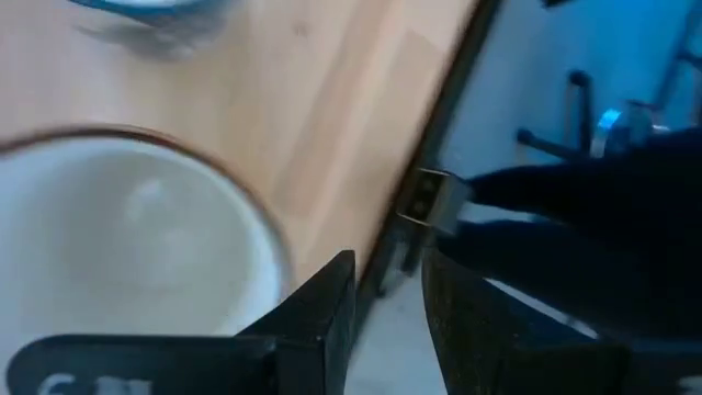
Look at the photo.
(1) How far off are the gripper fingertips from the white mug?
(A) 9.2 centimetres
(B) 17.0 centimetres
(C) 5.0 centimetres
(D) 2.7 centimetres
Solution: B
